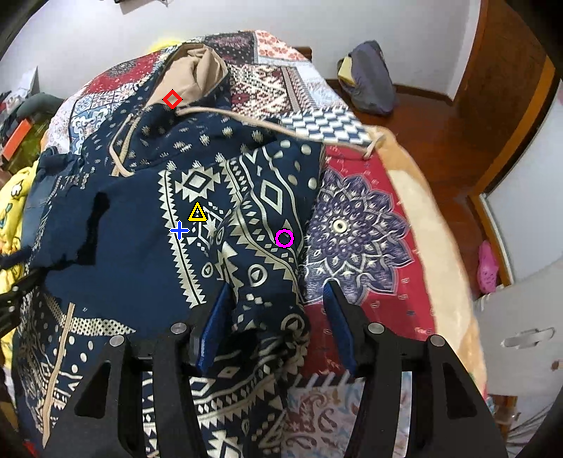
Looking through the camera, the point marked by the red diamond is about 9.9 inches away.
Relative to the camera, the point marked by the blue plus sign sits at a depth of 6.6 inches.
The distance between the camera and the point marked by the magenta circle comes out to 5.4 inches.
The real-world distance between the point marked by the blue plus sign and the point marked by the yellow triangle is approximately 0.9 inches.
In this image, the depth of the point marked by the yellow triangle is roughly 6.7 inches.
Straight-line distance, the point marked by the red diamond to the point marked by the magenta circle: 11.0 inches.
